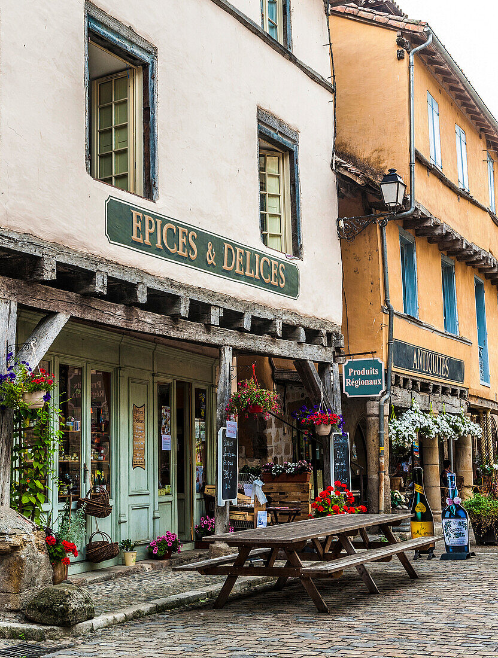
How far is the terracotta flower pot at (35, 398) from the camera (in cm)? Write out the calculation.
Edge pixels: (22, 394), (46, 394)
Actual span ≈ 18.7 cm
Apparent span = 46 - 22 = 24 px
Focal length ≈ 790 px
Depth = focal length × actual span / apparent span = 790 × 18.7 / 24 = 615.5 cm
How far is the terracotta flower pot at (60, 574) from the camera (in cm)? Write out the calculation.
Edge pixels: (59, 562), (59, 583)
Actual span ≈ 18.4 cm
Apparent span = 583 - 562 = 21 px
Depth = focal length × actual span / apparent span = 790 × 18.4 / 21 = 692.2 cm
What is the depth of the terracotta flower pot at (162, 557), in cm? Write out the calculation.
Edge pixels: (151, 557), (171, 554)
Actual span ≈ 24.1 cm
Apparent span = √((171 - 151)² + (557 - 554)²) = 20 px
Depth = focal length × actual span / apparent span = 790 × 24.1 / 20 = 952.0 cm
